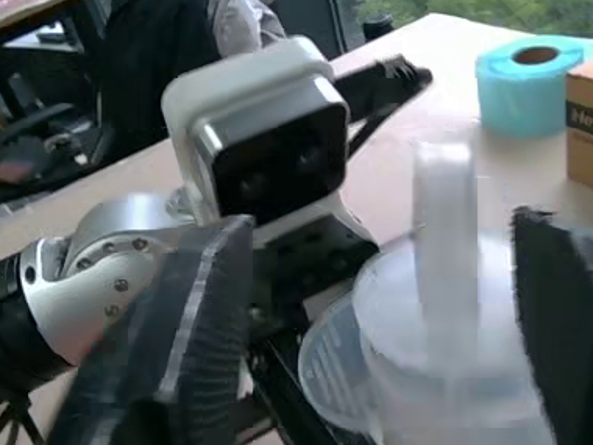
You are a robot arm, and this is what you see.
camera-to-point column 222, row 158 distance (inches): 6
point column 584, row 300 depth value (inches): 3
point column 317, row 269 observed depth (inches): 7
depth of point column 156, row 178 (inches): 26
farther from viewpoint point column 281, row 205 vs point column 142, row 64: point column 142, row 64
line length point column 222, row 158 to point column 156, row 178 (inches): 20
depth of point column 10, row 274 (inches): 10
